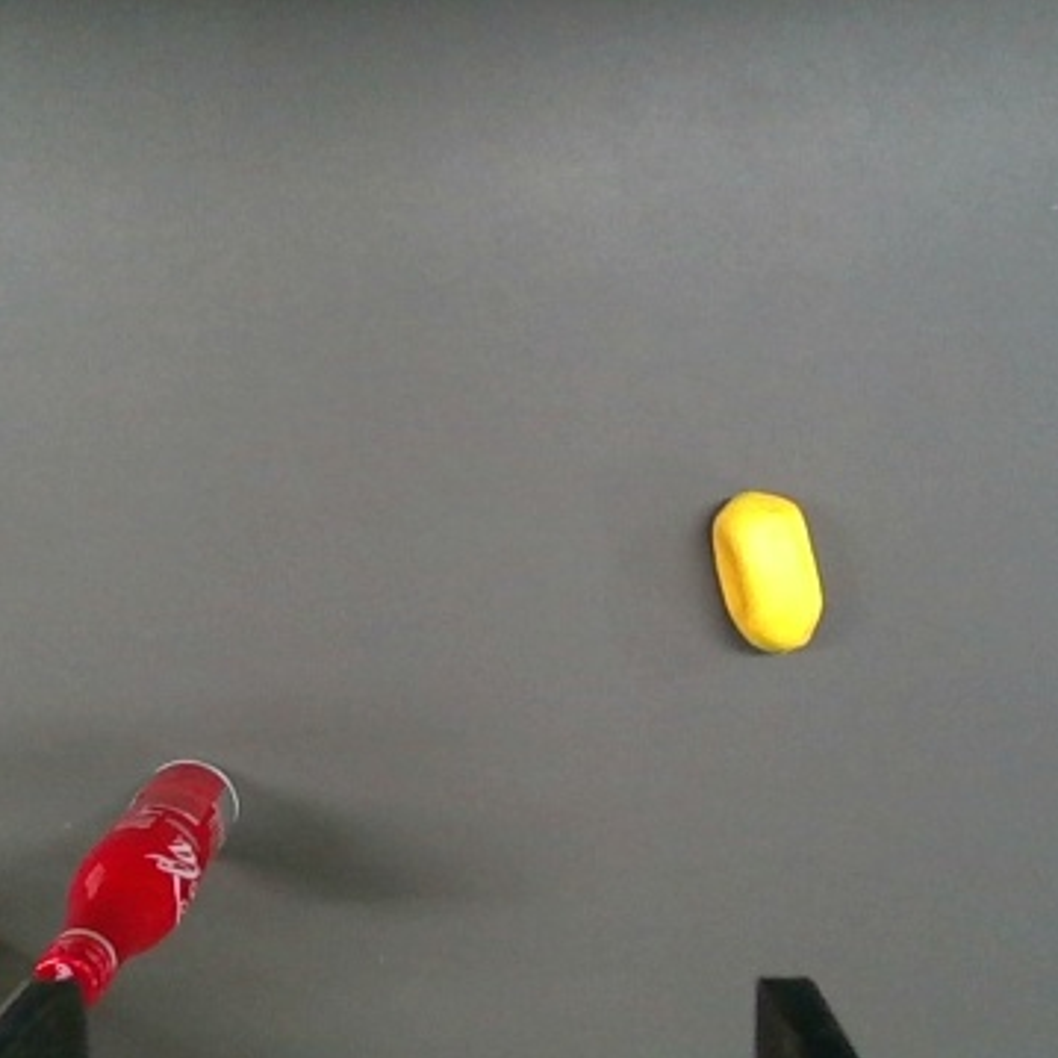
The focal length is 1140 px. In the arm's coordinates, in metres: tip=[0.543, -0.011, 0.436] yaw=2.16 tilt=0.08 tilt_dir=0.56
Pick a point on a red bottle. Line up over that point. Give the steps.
Red bottle: pixel (134, 888)
Spot straight below the gripper: (466, 539)
Error right in the image ≈ -0.147 m
Error up in the image ≈ -0.132 m
Image right, in the arm's axes = (cos(yaw), sin(yaw)) = (cos(2.16), sin(2.16)) = (-0.556, 0.831)
Image up, in the arm's axes = (-sin(yaw), cos(yaw)) = (-0.831, -0.556)
Move = error right × image right + error up × image up = -0.147 × (-0.556, 0.831) + (-0.132) × (-0.831, -0.556) = (0.191, -0.049) m
Goal = tip + move = (0.543, -0.011) + (0.191, -0.049) = (0.734, -0.060) m
Length of the move = √(0.191² + (-0.049)²) = 0.197 m
Already lined up (within 0.02 m)? 0.197 ≥ 0.02, so no
